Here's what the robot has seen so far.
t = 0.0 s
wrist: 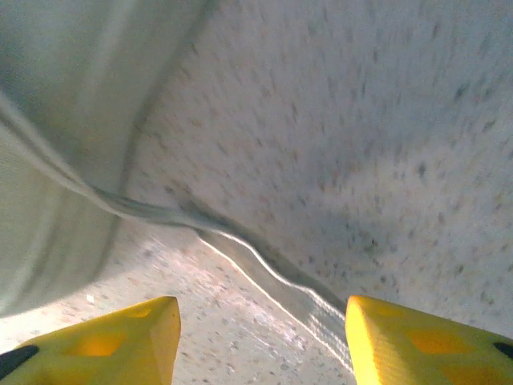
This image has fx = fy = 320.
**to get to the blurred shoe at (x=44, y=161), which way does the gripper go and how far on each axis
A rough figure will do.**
left 0.07 m, up 0.04 m, forward 0.03 m

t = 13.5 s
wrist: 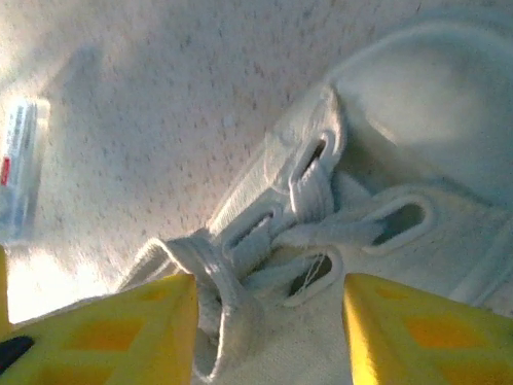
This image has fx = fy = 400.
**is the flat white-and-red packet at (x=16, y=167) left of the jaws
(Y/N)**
Y

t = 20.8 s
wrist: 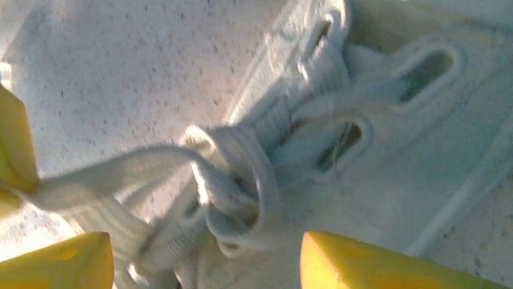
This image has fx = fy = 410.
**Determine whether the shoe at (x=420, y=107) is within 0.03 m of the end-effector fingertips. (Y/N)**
N

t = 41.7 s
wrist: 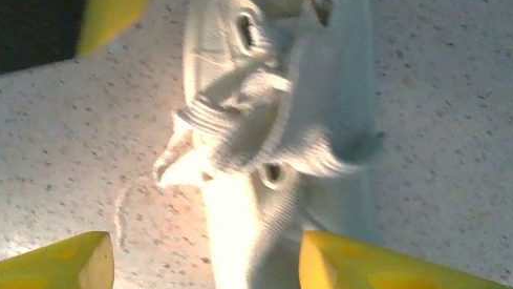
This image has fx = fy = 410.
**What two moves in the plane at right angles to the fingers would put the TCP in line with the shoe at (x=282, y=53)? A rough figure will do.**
right 0.03 m, up 0.01 m

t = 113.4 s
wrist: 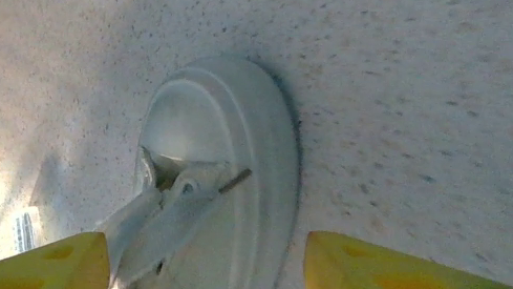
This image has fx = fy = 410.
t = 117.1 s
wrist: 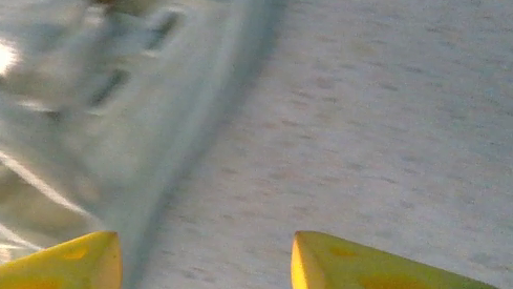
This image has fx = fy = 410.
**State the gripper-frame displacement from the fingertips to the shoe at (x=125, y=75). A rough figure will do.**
left 0.03 m, up 0.01 m, forward 0.08 m

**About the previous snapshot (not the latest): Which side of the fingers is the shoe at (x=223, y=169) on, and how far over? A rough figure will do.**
right 0.01 m

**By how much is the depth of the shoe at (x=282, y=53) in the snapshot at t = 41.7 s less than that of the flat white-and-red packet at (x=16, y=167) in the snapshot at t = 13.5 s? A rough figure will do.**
0.16 m

